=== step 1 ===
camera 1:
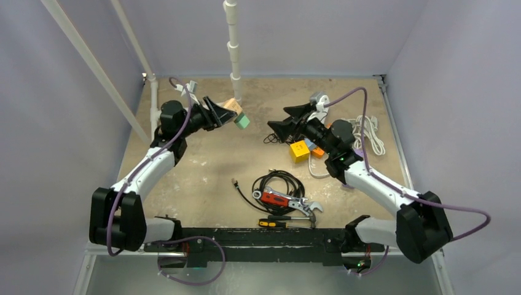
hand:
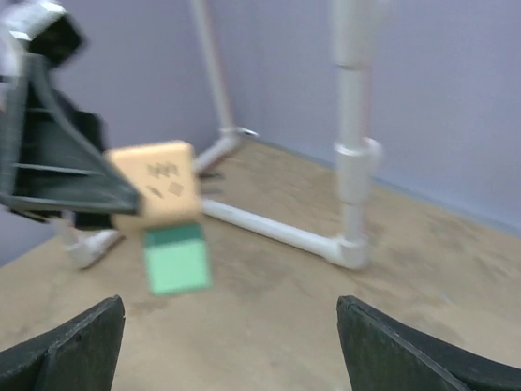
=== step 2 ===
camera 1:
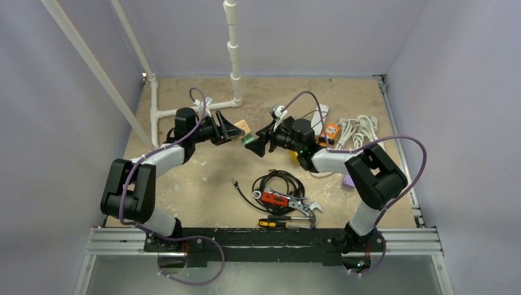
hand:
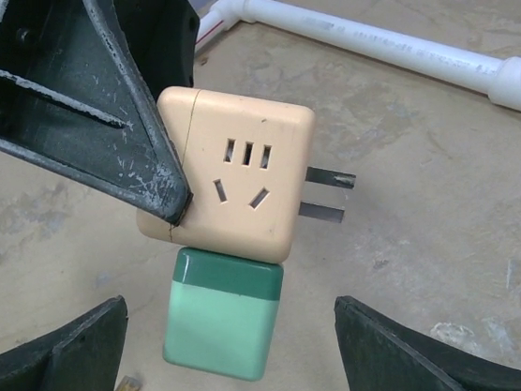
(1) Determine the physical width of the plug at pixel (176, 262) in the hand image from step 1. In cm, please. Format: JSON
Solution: {"value_cm": 4.1}
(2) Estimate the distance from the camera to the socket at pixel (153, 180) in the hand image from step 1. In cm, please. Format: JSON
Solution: {"value_cm": 26.9}
